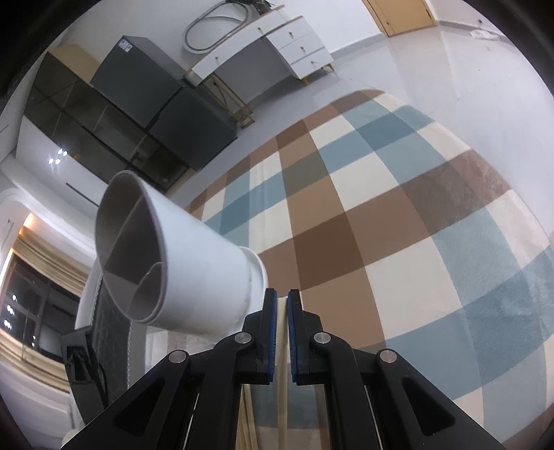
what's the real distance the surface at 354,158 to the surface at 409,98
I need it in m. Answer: About 0.902 metres.
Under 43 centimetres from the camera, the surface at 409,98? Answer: No.
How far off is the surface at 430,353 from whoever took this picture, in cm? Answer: About 10.5 centimetres.
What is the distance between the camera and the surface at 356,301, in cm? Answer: About 15.9 centimetres.
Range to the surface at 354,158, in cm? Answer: About 23.4 centimetres.
